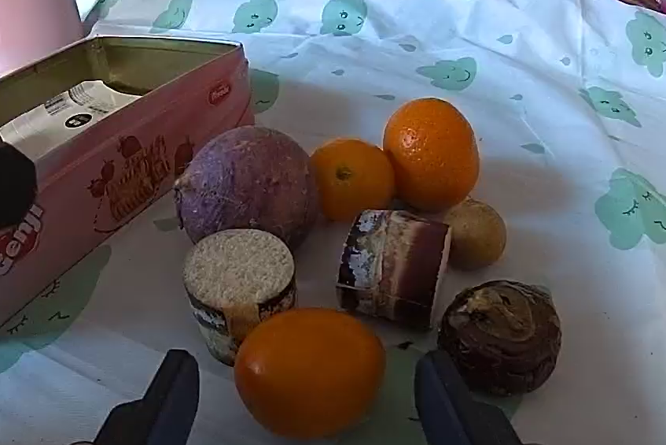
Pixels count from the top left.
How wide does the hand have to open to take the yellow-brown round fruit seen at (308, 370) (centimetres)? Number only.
3.8
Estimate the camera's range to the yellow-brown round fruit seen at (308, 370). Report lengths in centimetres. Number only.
11.3
